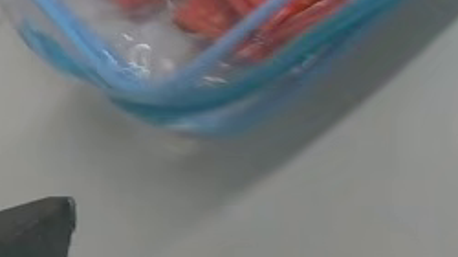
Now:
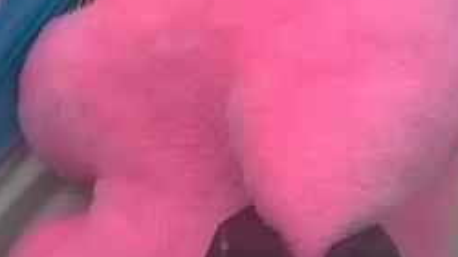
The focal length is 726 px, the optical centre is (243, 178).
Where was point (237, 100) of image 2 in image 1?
out of view
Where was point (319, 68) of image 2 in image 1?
out of view
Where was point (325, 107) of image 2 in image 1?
out of view
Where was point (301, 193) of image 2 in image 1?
out of view
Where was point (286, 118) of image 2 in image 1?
out of view
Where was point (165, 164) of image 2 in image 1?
out of view
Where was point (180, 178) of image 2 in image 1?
out of view
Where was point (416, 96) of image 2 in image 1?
out of view
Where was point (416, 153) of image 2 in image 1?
out of view
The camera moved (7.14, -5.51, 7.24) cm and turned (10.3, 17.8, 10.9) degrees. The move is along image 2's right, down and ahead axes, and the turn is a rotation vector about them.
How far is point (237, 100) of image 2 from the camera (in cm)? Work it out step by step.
Match in image 1: out of view, so can't triangulate
Estimated depth: about 9.6 cm
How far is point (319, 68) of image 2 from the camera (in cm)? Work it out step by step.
Match in image 1: out of view, so can't triangulate
Estimated depth: about 8.9 cm
